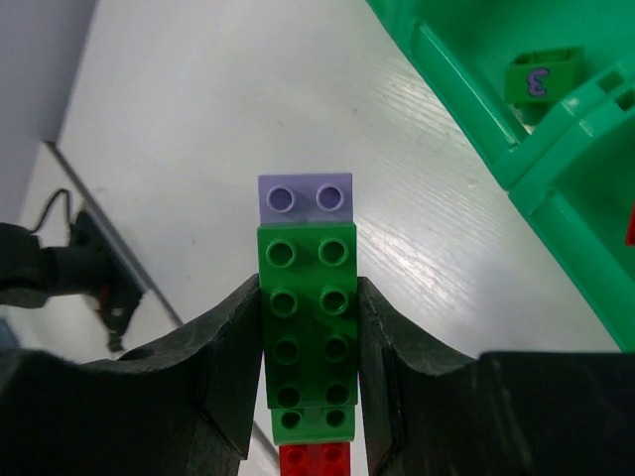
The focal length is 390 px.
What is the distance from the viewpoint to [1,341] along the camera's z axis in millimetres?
677

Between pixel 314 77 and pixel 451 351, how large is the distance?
0.945 feet

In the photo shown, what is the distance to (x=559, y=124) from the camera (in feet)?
0.506

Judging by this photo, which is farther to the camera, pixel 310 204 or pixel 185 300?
pixel 185 300

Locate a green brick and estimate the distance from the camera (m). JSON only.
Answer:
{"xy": [541, 77], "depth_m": 0.194}

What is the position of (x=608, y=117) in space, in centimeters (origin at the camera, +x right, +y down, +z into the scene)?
(10.3, -4.3, 13.9)

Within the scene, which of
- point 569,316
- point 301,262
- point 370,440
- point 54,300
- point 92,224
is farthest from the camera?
point 54,300

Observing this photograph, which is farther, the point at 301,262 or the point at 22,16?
the point at 22,16

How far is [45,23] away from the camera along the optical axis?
22.42 inches

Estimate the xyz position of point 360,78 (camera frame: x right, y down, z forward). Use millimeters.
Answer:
(27, -118, 293)

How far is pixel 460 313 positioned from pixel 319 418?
146 mm

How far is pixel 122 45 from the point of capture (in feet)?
1.675

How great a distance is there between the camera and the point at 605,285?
16.9 cm

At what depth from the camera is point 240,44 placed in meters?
0.373

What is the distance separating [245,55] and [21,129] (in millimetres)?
493

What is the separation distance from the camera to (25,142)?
0.641 m

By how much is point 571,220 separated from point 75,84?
0.688 metres

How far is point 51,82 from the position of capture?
24.25 inches
